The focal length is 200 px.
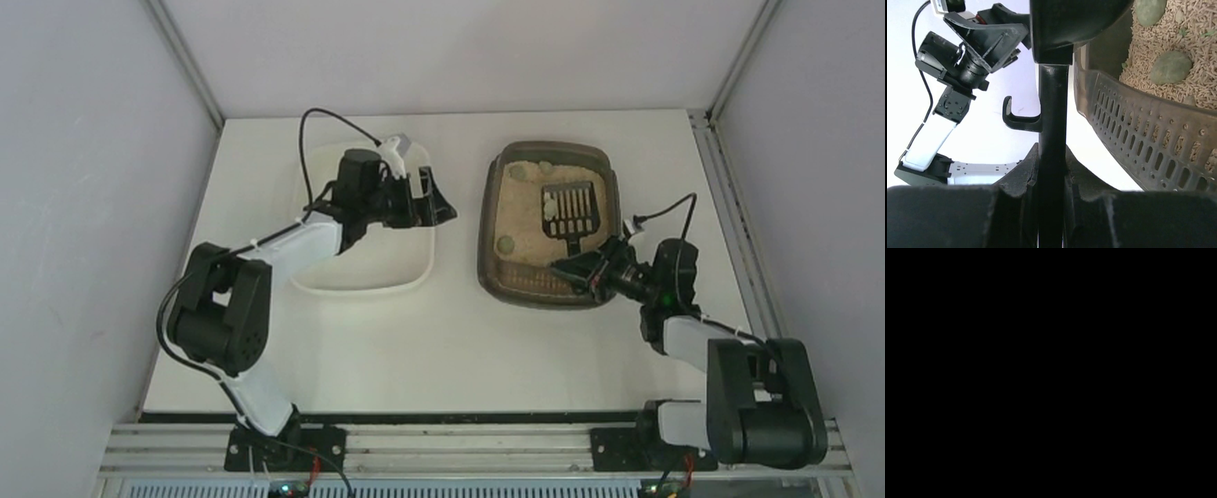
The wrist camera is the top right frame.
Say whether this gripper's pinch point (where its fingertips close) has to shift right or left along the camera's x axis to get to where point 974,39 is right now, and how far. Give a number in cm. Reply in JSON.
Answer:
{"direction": "left", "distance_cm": 11.4}

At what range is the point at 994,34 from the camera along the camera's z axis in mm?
285

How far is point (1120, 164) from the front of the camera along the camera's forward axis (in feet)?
0.574

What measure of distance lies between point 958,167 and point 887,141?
43.6 centimetres

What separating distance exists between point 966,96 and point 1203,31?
0.389 m

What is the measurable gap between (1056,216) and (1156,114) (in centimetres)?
9.2

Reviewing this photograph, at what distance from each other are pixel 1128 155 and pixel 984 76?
33.6cm

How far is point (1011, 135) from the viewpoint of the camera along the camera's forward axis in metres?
0.917

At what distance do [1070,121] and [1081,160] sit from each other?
117 mm

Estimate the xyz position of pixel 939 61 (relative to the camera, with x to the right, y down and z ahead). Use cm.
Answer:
(-20.8, -11.4, 36.3)

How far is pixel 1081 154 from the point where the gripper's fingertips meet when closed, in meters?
0.347

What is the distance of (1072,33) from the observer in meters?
0.074

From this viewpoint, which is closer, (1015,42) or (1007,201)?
(1007,201)

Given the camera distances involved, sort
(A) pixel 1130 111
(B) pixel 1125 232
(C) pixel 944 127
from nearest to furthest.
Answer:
(B) pixel 1125 232 → (A) pixel 1130 111 → (C) pixel 944 127

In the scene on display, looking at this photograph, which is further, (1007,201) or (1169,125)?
(1169,125)

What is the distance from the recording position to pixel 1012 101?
2.883 ft

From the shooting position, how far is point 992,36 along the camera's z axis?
0.287 meters

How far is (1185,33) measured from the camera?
0.562 ft

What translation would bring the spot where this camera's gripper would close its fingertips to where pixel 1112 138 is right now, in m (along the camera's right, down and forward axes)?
(0.055, -0.003, 0.035)

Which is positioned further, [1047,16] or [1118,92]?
[1118,92]

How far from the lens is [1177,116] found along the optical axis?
0.382ft

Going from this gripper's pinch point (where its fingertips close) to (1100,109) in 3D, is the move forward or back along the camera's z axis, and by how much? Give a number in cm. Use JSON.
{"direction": "forward", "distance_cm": 5.8}

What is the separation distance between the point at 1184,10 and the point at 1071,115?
1.244ft

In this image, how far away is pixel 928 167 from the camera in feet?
1.697

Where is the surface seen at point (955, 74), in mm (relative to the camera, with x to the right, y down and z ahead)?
(-188, -96, 385)

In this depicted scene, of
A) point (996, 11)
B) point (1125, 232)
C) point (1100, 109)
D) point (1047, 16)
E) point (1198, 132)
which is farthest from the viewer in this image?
point (996, 11)

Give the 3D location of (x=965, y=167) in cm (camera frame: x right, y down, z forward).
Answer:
(-25.6, 12.4, 57.9)
